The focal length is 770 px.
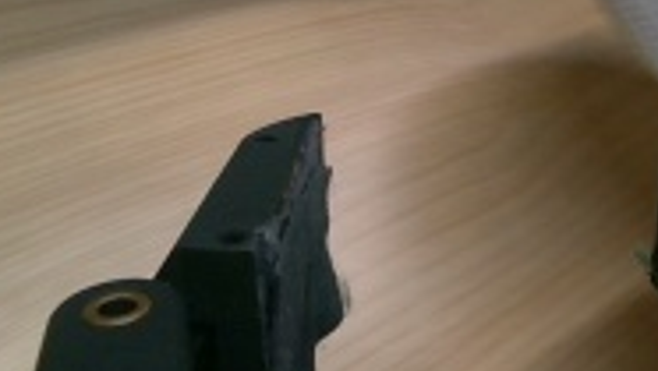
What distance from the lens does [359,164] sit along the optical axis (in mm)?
228

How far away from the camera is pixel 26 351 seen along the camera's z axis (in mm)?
180

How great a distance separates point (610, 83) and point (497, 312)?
111mm

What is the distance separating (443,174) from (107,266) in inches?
3.96

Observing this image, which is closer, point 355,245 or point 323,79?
point 355,245

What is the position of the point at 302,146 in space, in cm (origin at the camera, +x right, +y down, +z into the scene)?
(-0.3, -0.5, 9.9)

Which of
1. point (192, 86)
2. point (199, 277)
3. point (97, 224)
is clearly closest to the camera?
point (199, 277)

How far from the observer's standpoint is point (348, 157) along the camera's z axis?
228mm

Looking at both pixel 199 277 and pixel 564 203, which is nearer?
pixel 199 277

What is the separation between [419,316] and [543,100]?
0.10 metres

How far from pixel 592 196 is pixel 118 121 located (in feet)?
0.49

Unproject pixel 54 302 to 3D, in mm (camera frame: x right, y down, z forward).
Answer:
(-63, 27, 186)

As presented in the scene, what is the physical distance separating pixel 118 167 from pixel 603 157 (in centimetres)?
15.9

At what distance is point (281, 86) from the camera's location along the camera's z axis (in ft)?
0.76

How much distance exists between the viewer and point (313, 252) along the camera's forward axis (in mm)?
98

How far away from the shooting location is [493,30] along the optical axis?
0.889 ft

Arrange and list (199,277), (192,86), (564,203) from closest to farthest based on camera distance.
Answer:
1. (199,277)
2. (192,86)
3. (564,203)

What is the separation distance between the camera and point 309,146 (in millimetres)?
100

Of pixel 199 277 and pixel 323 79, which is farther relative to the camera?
pixel 323 79

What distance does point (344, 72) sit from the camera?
242 millimetres

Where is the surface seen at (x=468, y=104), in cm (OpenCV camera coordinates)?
(4.7, -2.7, 25.2)

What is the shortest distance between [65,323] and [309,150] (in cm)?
3.9

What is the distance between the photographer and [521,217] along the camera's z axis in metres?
0.24
